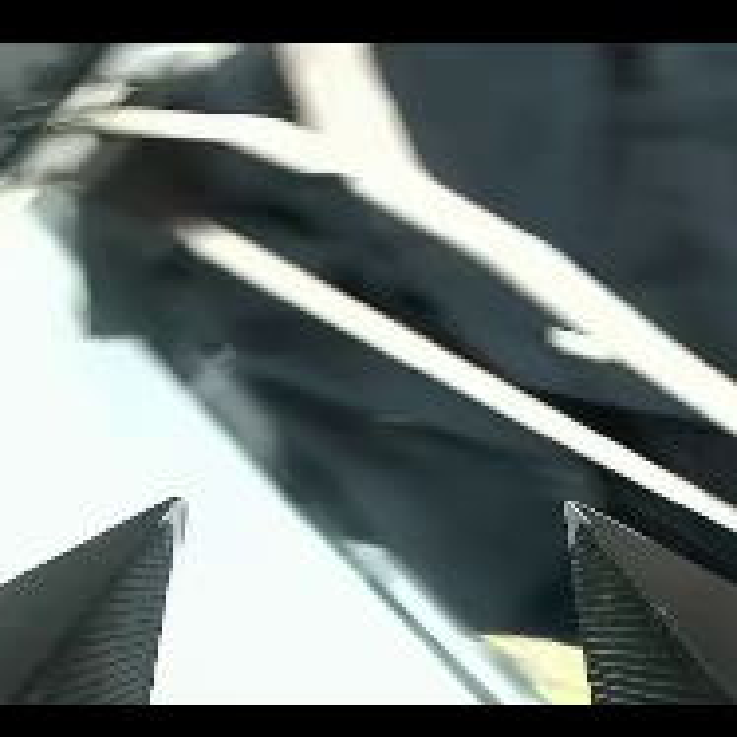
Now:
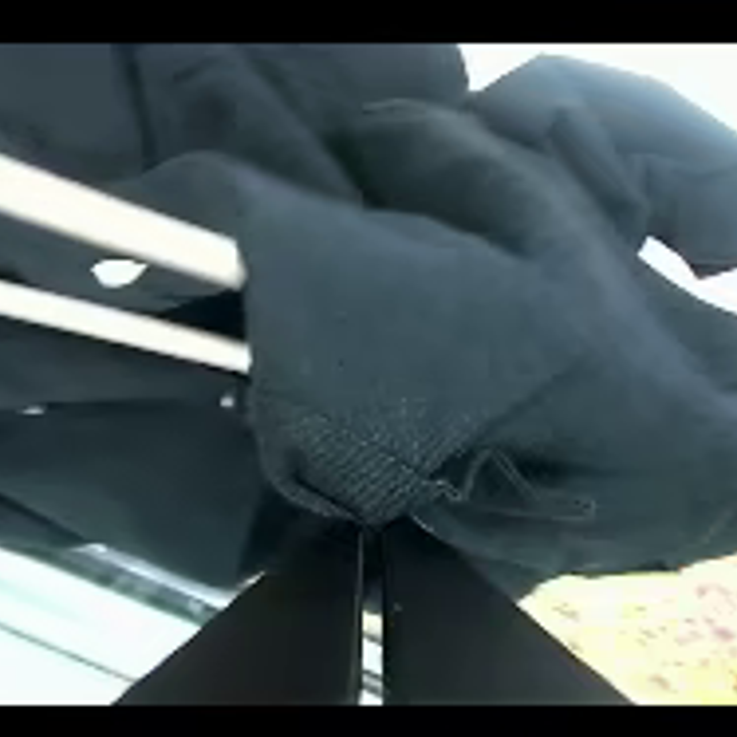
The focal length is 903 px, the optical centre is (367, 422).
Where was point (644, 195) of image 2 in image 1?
out of view
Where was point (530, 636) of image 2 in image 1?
on the gripper
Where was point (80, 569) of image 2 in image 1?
[343, 557]
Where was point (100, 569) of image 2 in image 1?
[360, 564]
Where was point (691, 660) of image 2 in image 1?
out of view
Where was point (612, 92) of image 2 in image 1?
out of view
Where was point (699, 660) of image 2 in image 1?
out of view
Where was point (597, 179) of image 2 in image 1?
out of view
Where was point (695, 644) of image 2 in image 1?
out of view
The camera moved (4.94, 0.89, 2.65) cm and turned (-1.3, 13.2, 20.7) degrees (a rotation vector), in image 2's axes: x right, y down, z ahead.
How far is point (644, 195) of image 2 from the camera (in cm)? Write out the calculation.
In image 1: out of view, so can't triangulate
Estimated depth ≈ 40.6 cm
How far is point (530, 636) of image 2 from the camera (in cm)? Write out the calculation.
In image 1: it moves with the camera, so can't triangulate
Estimated depth ≈ 16.0 cm
